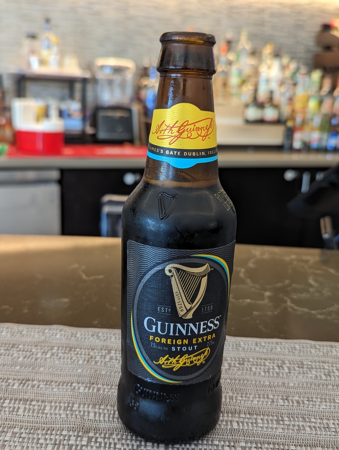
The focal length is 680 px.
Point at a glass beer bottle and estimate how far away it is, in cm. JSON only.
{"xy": [177, 256], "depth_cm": 33.3}
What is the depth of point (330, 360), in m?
0.367
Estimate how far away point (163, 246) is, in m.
0.335
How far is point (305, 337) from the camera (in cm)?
38.0
